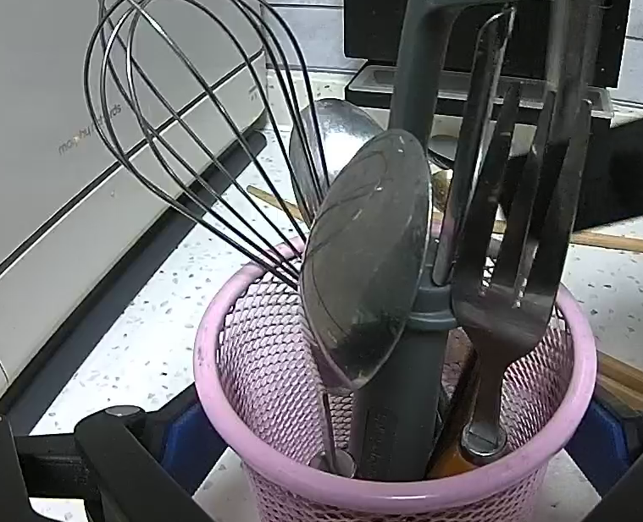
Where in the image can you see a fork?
(501, 276)

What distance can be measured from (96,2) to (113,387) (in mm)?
144

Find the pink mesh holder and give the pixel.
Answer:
[396,520]

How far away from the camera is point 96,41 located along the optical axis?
0.220 metres

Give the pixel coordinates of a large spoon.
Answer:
[369, 259]

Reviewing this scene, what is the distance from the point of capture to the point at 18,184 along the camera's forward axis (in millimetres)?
196

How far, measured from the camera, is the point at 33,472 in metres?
0.094

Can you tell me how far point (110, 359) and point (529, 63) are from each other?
244 millimetres

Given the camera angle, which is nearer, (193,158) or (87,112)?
(87,112)

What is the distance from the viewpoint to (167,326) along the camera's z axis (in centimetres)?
25.7

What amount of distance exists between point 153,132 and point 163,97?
0.020 metres

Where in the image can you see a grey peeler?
(417, 68)

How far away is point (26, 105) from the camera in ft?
0.627

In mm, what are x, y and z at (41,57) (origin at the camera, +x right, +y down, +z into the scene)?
(-97, -67, 191)

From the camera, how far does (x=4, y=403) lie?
0.207 m

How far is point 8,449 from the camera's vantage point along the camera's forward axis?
86 mm

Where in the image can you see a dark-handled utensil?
(577, 22)

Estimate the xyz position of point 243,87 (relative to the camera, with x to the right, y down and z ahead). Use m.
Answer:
(-0.046, -0.099, 0.352)

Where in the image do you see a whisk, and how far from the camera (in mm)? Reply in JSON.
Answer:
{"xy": [179, 107], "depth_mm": 290}

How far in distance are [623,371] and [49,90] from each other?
0.754 feet

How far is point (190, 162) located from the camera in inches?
12.31
